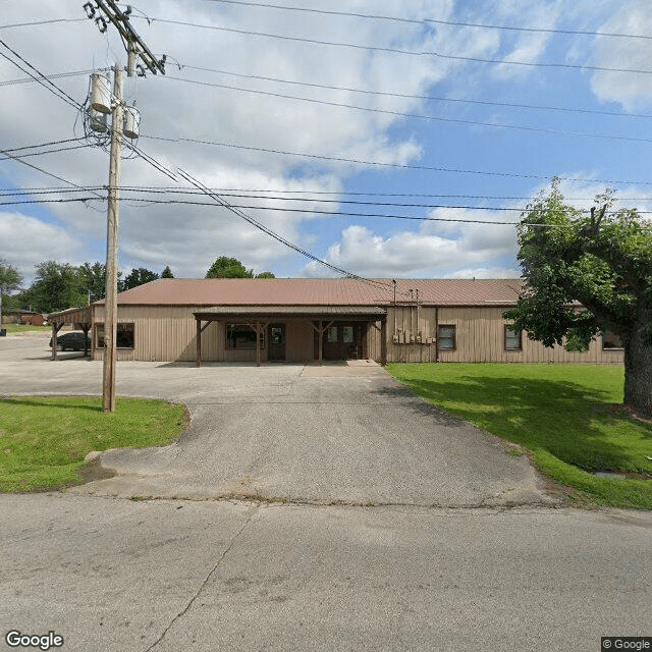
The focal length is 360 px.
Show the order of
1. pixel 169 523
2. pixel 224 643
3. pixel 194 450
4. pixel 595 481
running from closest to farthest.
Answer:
1. pixel 224 643
2. pixel 169 523
3. pixel 595 481
4. pixel 194 450

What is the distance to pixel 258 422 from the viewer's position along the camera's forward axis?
330 inches

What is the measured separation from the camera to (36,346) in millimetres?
32438

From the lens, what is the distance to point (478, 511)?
15.3 ft

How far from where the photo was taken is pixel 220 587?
10.2ft

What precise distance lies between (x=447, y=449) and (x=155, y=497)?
5067 mm

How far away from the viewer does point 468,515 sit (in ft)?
15.0

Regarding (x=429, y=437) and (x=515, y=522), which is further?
(x=429, y=437)

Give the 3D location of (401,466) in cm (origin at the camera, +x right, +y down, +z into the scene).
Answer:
(130, 240, 617)

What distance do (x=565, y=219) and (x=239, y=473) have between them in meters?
10.9

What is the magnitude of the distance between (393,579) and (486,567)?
923mm

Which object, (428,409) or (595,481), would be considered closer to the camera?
(595,481)

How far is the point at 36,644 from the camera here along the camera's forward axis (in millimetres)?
2496

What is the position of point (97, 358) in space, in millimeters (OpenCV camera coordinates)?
(-13643, 1914, 21516)

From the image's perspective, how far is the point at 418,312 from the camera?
2128cm

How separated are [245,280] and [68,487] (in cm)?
2135

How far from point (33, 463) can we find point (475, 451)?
7.90m

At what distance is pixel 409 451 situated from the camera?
679 cm

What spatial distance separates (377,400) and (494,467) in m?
4.53

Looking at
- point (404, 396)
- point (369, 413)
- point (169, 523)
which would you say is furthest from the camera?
point (404, 396)

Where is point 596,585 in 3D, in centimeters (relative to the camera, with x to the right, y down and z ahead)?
(240, 230, 320)

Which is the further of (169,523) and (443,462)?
(443,462)

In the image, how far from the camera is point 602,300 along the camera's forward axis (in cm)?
956
